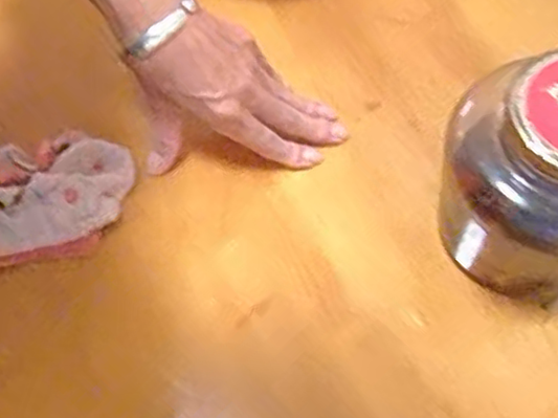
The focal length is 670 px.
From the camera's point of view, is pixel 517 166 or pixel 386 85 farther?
pixel 386 85

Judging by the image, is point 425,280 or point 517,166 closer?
point 517,166

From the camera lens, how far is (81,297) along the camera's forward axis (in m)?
0.451

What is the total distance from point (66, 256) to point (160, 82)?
136mm

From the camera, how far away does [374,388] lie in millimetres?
426

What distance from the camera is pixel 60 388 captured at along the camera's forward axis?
1.423 ft

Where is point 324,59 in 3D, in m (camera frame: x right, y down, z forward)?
(0.037, -0.123, 0.558)

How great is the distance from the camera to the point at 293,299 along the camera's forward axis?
0.453 m

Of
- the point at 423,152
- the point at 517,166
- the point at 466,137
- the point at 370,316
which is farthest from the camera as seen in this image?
the point at 423,152

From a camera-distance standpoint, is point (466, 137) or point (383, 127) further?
point (383, 127)

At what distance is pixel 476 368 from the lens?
429mm

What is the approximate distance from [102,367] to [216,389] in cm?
7.6

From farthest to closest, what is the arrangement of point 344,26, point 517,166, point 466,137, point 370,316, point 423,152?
1. point 344,26
2. point 423,152
3. point 370,316
4. point 466,137
5. point 517,166

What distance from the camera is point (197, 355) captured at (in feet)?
1.437

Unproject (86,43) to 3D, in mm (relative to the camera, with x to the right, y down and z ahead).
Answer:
(-154, -132, 551)

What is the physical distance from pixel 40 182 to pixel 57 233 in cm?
3.7

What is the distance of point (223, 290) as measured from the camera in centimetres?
45.4

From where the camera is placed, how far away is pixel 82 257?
45.9 centimetres

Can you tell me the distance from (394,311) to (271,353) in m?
0.087

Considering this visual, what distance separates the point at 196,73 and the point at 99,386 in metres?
0.210

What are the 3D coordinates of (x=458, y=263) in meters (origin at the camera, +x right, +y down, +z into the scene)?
(0.123, 0.037, 0.456)

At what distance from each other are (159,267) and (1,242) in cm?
10.3

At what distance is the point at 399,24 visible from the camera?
571 millimetres
